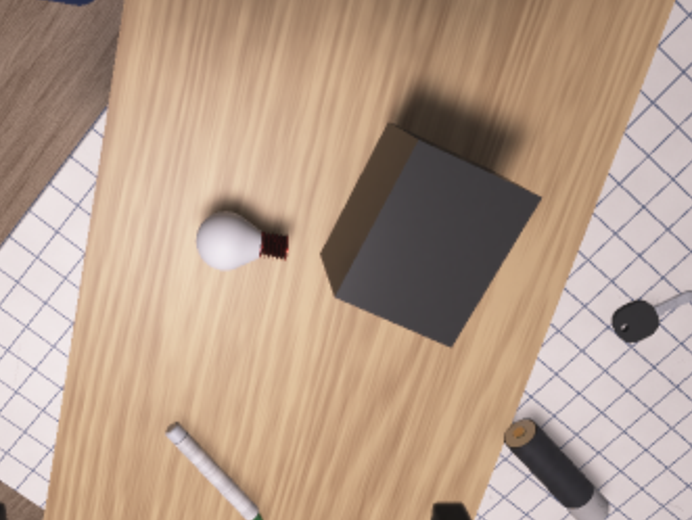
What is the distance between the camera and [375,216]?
0.985 feet

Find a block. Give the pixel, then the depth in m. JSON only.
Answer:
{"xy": [423, 234], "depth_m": 0.302}

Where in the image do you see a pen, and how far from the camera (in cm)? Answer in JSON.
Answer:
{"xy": [214, 473], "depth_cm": 38.8}

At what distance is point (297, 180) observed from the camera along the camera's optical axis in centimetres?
35.0

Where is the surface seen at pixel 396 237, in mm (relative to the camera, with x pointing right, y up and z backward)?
(20, 10, -301)

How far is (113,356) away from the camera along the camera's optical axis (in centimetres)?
36.7

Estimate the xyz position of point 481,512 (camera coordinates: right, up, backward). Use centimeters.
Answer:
(7.9, -15.3, -43.2)

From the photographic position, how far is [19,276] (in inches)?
13.57

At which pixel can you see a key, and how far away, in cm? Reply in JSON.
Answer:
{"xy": [644, 316], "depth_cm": 39.9}

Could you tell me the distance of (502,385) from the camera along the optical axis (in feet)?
1.330

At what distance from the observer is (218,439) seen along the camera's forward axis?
39.2 centimetres

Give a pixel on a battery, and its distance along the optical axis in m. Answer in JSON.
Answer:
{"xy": [557, 473], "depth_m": 0.403}

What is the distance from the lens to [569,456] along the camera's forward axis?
0.427 metres

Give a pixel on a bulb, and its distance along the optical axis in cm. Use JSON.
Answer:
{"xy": [237, 241], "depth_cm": 32.7}

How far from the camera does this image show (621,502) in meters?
0.442
